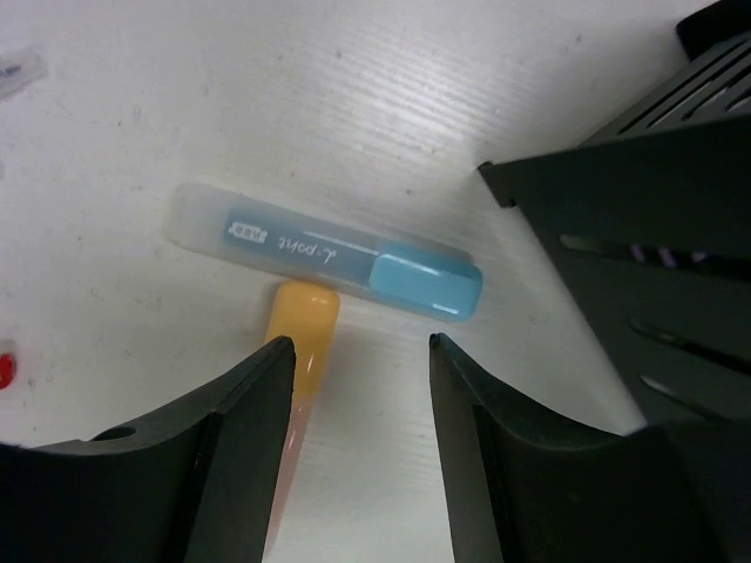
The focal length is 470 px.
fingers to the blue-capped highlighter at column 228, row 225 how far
about 2.5 in
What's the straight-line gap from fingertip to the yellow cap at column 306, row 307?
about 1.2 in
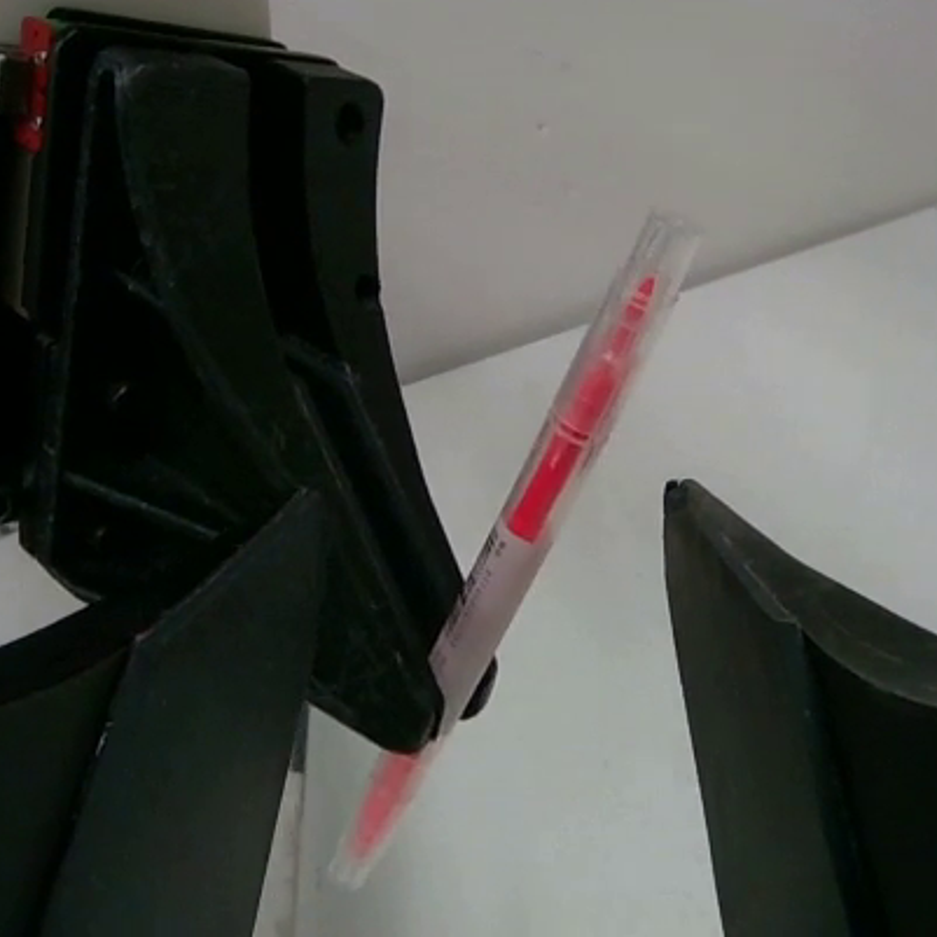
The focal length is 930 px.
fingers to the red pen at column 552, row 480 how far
about 0.4 in
